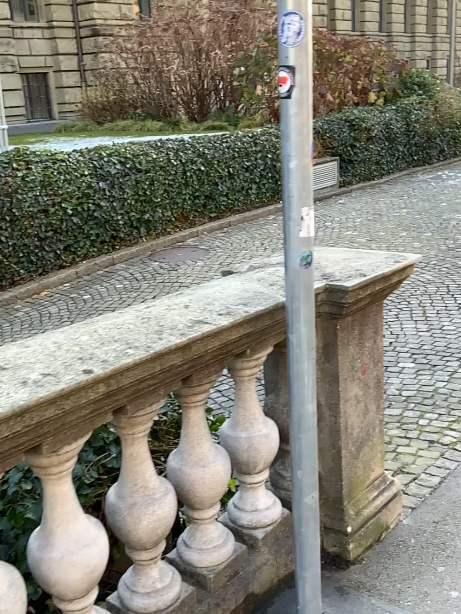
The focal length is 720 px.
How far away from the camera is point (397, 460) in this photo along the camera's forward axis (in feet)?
11.1

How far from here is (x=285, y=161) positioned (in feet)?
5.78

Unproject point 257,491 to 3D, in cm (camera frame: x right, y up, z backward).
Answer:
(9, -63, -245)

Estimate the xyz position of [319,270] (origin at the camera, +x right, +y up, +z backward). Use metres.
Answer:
(0.30, 0.12, -2.42)

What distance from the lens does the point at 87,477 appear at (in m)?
1.94

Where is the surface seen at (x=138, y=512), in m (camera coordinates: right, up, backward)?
(-0.25, -0.56, -1.95)

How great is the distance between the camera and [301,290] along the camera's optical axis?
202 cm

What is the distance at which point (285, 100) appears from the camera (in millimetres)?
1695

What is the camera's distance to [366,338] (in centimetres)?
262

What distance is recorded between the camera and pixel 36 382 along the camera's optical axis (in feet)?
4.75

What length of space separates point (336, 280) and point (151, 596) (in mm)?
1130

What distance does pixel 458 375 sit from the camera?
443cm

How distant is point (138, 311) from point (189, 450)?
471 mm

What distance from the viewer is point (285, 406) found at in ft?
8.33

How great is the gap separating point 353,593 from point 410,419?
1.58m

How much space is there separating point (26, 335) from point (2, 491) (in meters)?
0.65
